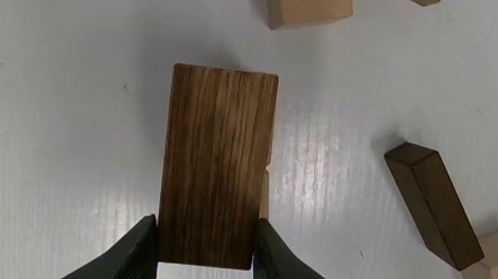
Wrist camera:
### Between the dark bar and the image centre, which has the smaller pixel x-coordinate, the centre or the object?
the centre

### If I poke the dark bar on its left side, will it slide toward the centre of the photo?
no

